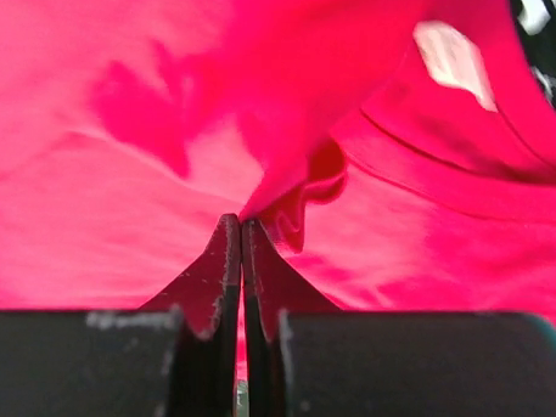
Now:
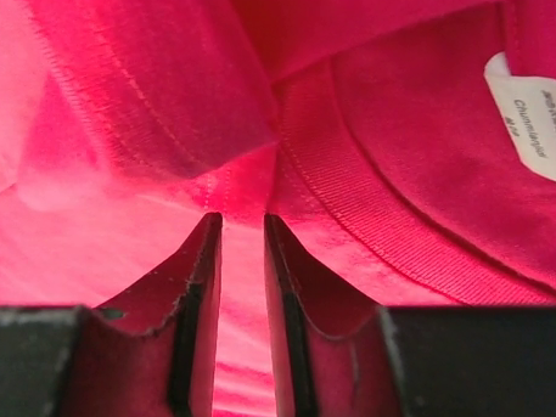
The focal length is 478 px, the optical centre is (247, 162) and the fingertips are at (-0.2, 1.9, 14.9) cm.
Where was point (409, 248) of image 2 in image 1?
[376, 155]
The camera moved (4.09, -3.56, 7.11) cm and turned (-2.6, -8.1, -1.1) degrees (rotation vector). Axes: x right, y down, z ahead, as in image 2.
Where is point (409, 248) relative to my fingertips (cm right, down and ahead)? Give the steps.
Match in image 1: (376, 155)
Lens distortion: small
With the camera's turn undone = (376, 155) rotated by (2.6, 8.1, 1.1) degrees = (453, 136)
Shift in y = 136 - 248 = -112 px
Pixels from centre = 136 - 162 = -26 px
Depth = (focal length * move down - pixels from centre * move ahead) / shift = (478 * (-3.56) - (-26) * 7.11) / (-112) = (-1701.68 - (-184.86)) / (-112) = -1516.82 / (-112) = 13.5 cm
Right of the camera = (x - centre x) * depth / focal length = (409 - 247) * 13.5 / 478 = 4.6 cm
Down from the camera = (y - centre y) * depth / focal length = (248 - 162) * 13.5 / 478 = 2.4 cm
From the fingertips = (right, down, depth) - fingertips = (4.6, 2.4, 13.5) - (-0.2, 1.9, 14.9) = (4.8, 0.5, -1.4) cm
Between the fingers? maybe
